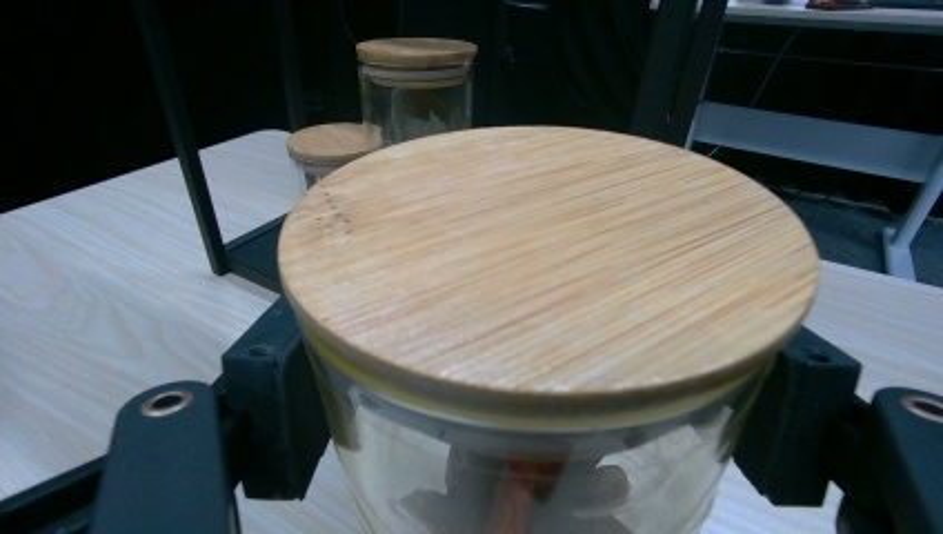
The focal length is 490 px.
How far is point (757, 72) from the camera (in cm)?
168.9
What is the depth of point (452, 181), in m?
0.083
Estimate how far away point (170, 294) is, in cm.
35.5
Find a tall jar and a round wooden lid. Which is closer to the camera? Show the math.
Tall jar: at (414, 72), depth ≈ 25.0 cm
Round wooden lid: at (548, 277), depth ≈ 6.1 cm
Depths: 6.1 < 25.0
Closer: round wooden lid
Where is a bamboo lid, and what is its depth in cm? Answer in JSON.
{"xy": [325, 143], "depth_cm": 32.3}
